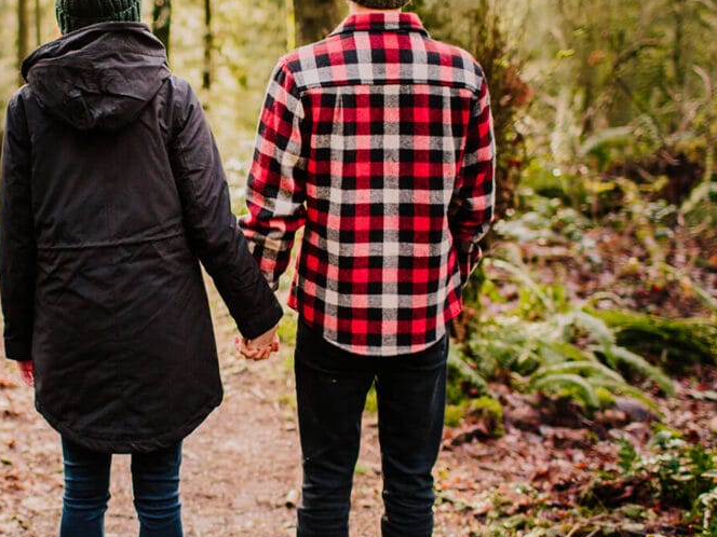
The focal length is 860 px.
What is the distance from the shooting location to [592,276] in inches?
375

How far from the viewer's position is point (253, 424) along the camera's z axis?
582 centimetres

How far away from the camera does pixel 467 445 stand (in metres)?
5.34

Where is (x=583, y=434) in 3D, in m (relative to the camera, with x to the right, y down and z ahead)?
(1.36, 1.03, 5.66)

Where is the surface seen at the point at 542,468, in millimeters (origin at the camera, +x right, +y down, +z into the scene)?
(1002, 1121, 5073)

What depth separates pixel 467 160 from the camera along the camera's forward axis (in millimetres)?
2968

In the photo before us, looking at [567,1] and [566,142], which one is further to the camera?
[567,1]

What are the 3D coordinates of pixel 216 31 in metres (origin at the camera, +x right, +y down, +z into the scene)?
(-3.27, -5.45, 19.43)

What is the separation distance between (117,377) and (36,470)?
267 cm

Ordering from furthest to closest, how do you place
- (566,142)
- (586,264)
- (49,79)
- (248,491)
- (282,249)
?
(566,142) > (586,264) > (248,491) > (282,249) > (49,79)

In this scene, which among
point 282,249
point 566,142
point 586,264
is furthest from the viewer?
point 566,142

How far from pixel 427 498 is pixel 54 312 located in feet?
4.57

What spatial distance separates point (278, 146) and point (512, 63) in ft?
11.0

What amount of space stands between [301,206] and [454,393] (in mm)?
3216

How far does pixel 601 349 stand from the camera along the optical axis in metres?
6.78

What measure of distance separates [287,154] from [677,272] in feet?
24.4

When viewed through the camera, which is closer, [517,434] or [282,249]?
[282,249]

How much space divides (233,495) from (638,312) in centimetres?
499

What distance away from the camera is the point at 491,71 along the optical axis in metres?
5.44

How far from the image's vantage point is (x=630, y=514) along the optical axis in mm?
4253

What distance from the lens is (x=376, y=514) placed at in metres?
4.53

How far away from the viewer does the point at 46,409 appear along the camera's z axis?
266 cm

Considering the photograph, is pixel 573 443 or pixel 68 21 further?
pixel 573 443
